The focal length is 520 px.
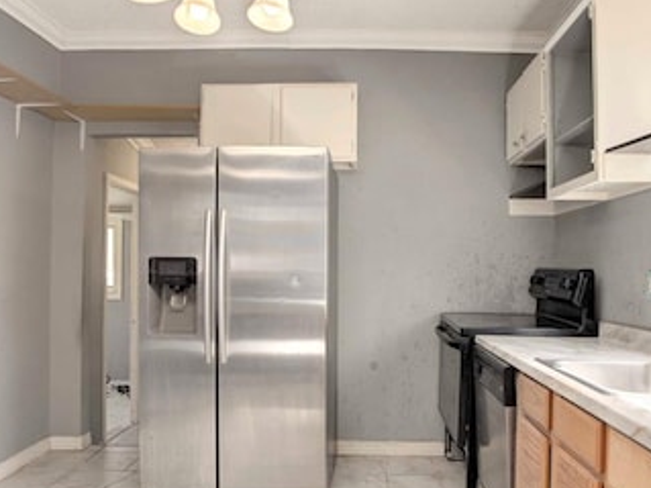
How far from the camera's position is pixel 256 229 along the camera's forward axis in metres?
2.65

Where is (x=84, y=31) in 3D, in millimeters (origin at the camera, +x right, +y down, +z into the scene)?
(-1502, -1334, 3484)

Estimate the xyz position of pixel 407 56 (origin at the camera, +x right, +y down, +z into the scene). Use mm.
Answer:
(545, -1211, 3394)

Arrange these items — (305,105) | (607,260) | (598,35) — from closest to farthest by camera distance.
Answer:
(598,35), (607,260), (305,105)

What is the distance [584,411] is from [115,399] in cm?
482

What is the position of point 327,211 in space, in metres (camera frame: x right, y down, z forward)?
(0.02, -0.16, 2.65)

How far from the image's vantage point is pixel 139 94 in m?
3.55

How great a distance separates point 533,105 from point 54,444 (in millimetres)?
3627

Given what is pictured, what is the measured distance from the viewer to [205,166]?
2.68 metres

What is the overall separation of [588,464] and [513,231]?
2181 millimetres

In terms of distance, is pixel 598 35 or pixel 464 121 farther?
pixel 464 121

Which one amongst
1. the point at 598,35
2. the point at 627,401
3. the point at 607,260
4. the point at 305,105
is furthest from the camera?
the point at 305,105

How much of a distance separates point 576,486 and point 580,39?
1889 mm

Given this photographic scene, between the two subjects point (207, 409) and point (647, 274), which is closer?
point (647, 274)

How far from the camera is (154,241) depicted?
270cm

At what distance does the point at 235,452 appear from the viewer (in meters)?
2.63

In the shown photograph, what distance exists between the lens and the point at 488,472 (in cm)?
215

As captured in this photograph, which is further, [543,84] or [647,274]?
[543,84]

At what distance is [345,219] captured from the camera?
338cm

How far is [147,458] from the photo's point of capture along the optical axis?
2.66m

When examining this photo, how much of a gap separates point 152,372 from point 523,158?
2.37 meters

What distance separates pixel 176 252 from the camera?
2691 millimetres

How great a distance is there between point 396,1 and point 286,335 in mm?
1919
